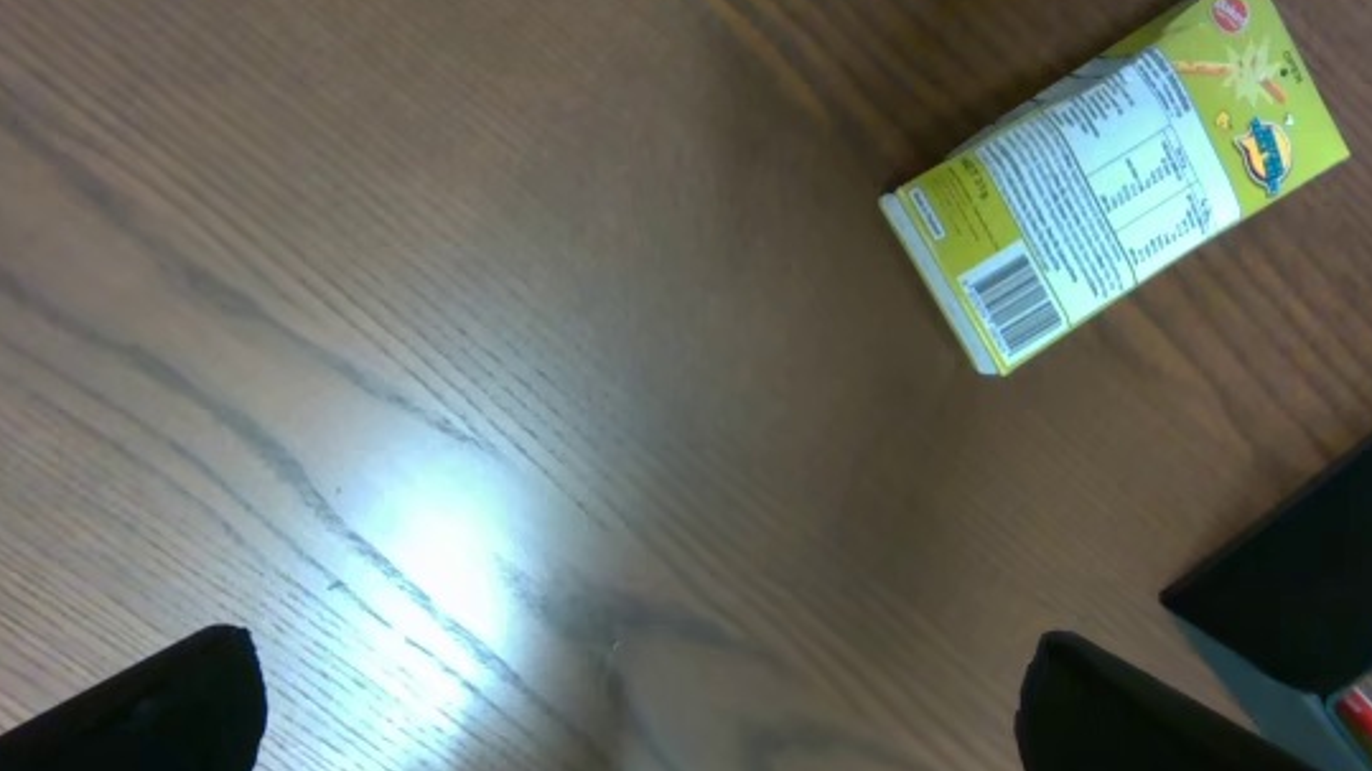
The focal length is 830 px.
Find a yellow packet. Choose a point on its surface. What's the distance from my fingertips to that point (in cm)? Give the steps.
Where the fingertips would meet: pixel (625, 673), depth ≈ 9.5 cm
Yellow packet: pixel (1179, 133), depth ≈ 28.7 cm
Forward = object depth − fingertip depth = 28.7 − 9.5 = 19.2 cm
Right of the fingertips ≈ 19.3 cm
Down from the fingertips ≈ -12.1 cm
Total distance = √(forward² + right² + down²) = √(19.2² + 19.3² + (-12.1)²) = 29.8 cm
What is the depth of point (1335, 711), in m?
0.268
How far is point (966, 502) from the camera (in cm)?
33.7
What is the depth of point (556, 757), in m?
0.351
